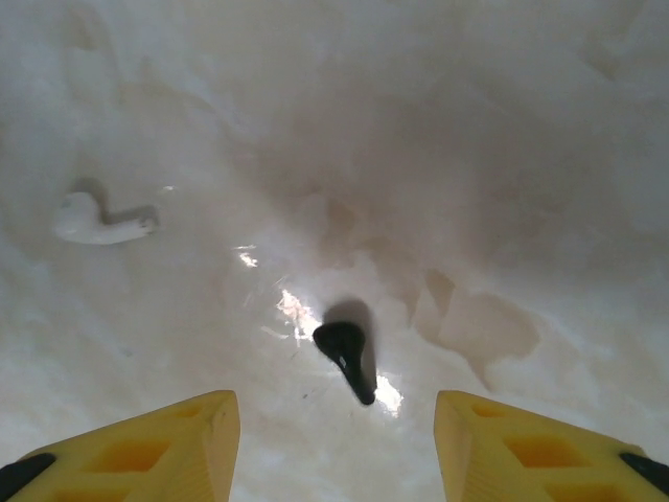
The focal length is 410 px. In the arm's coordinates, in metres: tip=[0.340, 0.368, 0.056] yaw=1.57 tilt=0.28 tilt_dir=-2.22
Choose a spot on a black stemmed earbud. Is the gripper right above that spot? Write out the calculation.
Black stemmed earbud: at (347, 358)
Where the gripper would land: (362, 340)
Gap right in the picture ≈ -0.004 m
Gap up in the picture ≈ -0.004 m
Picture right, in the arm's axes = (cos(yaw), sin(yaw)) = (cos(1.57), sin(1.57)) = (0.001, 1.000)
Picture up, in the arm's axes = (-sin(yaw), cos(yaw)) = (-1.000, 0.001)
Move = gap right × picture right + gap up × picture up = -0.004 × (0.001, 1.000) + (-0.004) × (-1.000, 0.001) = (0.004, -0.004) m
Target = tip + move = (0.340, 0.368) + (0.004, -0.004) = (0.344, 0.364) m
Distance to move = √(0.004² + (-0.004)²) = 0.006 m
Lined up (within 0.02 m)? 0.006 < 0.02, so yes
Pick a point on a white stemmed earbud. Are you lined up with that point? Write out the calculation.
White stemmed earbud: at (99, 223)
Where the gripper would land: (362, 340)
Gap right in the picture ≈ -0.092 m
Gap up in the picture ≈ 0.033 m
Picture right, in the arm's axes = (cos(yaw), sin(yaw)) = (cos(1.57), sin(1.57)) = (0.001, 1.000)
Picture up, in the arm's axes = (-sin(yaw), cos(yaw)) = (-1.000, 0.001)
Move = gap right × picture right + gap up × picture up = -0.092 × (0.001, 1.000) + 0.033 × (-1.000, 0.001) = (-0.033, -0.092) m
Target = tip + move = (0.340, 0.368) + (-0.033, -0.092) = (0.307, 0.276) m
Distance to move = √((-0.033)² + (-0.092)²) = 0.098 m
Lined up (within 0.02 m)? 0.098 ≥ 0.02, so no
